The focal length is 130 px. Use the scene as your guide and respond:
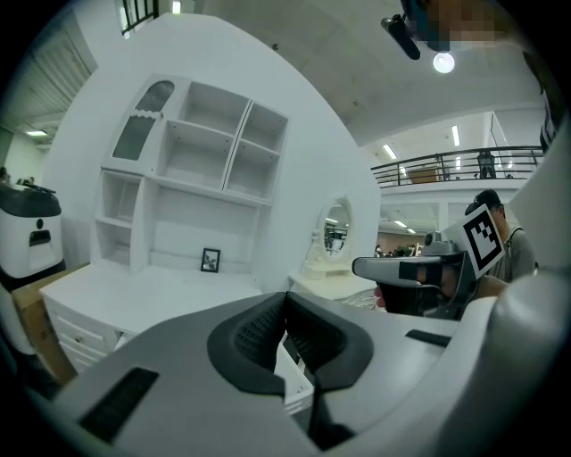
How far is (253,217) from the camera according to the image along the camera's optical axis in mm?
1023

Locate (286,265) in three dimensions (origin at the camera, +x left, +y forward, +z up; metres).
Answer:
(-0.017, 1.185, -0.346)

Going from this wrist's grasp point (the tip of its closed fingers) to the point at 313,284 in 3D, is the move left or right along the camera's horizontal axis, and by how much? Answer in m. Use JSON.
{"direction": "right", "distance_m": 0.231}

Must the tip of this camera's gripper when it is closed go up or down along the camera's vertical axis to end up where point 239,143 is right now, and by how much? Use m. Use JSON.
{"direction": "up", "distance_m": 0.560}

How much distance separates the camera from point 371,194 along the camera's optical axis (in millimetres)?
1847

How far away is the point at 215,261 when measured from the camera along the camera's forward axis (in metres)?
0.872

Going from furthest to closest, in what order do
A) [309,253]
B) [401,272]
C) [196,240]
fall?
[309,253]
[196,240]
[401,272]

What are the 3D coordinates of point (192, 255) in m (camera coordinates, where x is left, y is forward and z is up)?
(0.633, 0.812, -0.197)

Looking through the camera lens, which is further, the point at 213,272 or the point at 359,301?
the point at 359,301

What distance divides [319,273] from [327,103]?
2053 mm

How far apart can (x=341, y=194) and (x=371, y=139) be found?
157.69 inches

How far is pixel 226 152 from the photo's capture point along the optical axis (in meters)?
0.838

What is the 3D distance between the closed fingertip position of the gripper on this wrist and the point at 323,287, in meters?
1.055

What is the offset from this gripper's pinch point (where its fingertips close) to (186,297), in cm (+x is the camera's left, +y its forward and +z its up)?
(46.5, 39.4, -27.5)

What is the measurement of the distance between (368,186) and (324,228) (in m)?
1.153

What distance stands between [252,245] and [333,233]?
952 millimetres

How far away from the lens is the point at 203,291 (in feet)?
1.993

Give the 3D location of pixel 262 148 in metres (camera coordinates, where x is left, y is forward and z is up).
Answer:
(0.136, 0.761, 0.483)

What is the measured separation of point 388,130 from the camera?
308.5 cm

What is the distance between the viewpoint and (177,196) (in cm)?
75.1

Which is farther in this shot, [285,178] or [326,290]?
[285,178]

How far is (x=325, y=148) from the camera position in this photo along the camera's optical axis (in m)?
1.330

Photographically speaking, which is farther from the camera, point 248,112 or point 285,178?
point 285,178

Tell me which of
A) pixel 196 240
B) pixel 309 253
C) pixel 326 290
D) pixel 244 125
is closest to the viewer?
pixel 244 125

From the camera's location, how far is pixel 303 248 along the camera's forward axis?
1267mm

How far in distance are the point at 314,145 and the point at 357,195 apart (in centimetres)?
86.9

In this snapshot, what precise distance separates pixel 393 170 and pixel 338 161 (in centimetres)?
367.0
